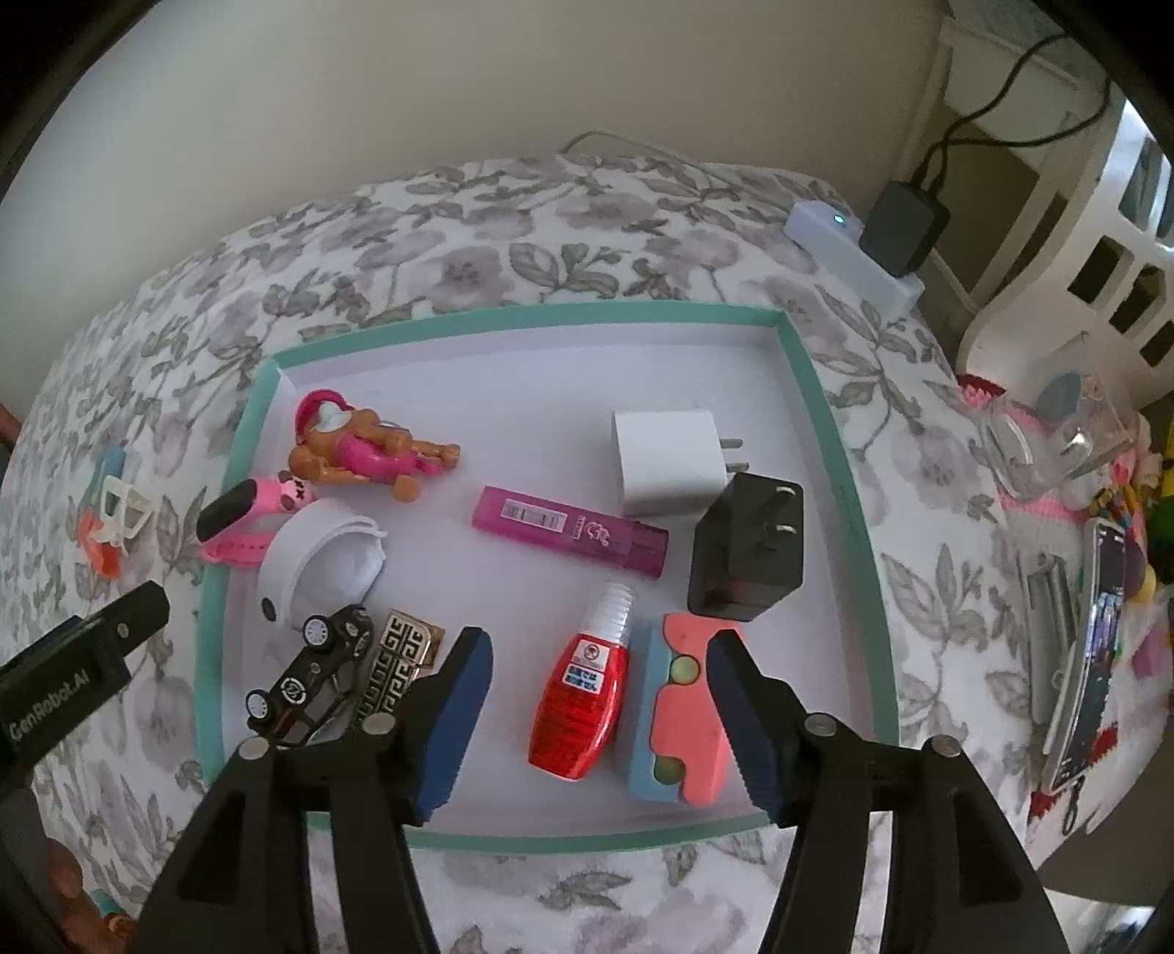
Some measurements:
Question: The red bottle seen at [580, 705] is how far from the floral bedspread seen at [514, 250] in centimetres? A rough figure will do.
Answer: Roughly 28 cm.

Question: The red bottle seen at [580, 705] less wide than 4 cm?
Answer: yes

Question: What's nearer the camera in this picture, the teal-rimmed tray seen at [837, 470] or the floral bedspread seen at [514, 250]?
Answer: The teal-rimmed tray sits closer.

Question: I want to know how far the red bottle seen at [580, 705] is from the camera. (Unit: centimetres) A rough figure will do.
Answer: Roughly 14 cm.

